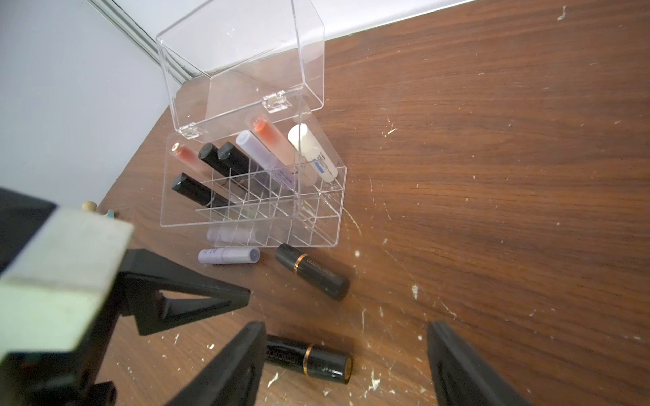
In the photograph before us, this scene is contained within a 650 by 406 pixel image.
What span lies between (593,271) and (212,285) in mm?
256

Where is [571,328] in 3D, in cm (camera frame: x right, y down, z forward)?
(14.5, 7.2, 13.8)

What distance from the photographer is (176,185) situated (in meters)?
0.248

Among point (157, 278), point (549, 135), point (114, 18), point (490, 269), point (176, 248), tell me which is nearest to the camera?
point (157, 278)

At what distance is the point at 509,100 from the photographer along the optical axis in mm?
223

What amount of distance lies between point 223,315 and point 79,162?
0.580 meters

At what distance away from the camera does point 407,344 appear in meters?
0.169

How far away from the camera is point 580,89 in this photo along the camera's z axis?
7.88 inches

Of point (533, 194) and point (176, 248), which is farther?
point (176, 248)

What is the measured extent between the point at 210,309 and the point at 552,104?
0.335 metres

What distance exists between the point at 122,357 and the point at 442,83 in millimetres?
500

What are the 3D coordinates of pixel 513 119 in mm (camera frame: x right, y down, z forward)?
(167, -73, 213)

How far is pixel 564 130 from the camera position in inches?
7.50

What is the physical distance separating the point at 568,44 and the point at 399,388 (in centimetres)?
33.4

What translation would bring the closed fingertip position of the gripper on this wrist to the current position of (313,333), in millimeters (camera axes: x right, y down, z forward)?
(-20, 57, 106)

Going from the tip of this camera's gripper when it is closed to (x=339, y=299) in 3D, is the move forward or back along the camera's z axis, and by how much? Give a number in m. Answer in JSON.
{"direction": "forward", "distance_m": 0.101}

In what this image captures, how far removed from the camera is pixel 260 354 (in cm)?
9.1

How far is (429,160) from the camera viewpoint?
230mm

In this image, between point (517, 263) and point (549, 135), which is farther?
point (549, 135)

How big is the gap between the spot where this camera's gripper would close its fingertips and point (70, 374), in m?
0.116

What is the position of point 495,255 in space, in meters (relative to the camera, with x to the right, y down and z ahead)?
(0.120, 0.037, 0.171)

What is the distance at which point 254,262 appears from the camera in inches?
10.10

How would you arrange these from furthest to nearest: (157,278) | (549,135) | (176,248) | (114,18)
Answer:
(114,18) > (176,248) > (549,135) > (157,278)

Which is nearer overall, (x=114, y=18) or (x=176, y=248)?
(x=176, y=248)

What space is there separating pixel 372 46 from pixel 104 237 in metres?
0.396

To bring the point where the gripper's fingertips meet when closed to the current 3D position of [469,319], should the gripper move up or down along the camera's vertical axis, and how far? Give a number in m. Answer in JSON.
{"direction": "down", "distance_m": 0.026}

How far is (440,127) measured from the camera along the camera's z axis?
0.791 ft
